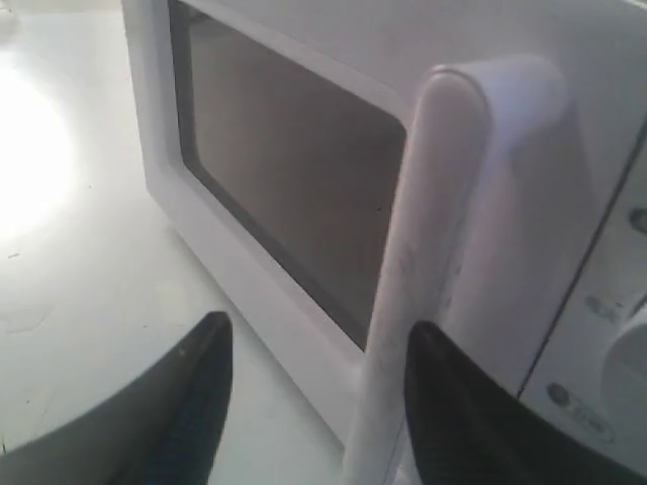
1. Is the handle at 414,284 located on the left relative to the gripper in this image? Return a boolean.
False
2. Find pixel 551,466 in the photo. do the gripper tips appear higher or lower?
Higher.
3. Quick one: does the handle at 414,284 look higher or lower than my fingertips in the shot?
Higher.
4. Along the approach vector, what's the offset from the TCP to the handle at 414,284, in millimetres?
11 millimetres.
